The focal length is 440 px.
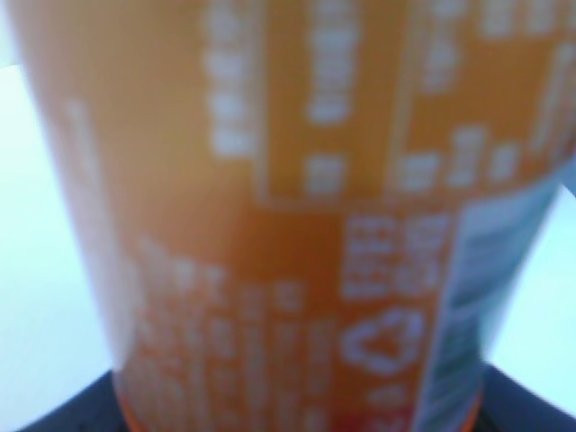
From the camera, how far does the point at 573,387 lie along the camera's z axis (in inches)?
7.00
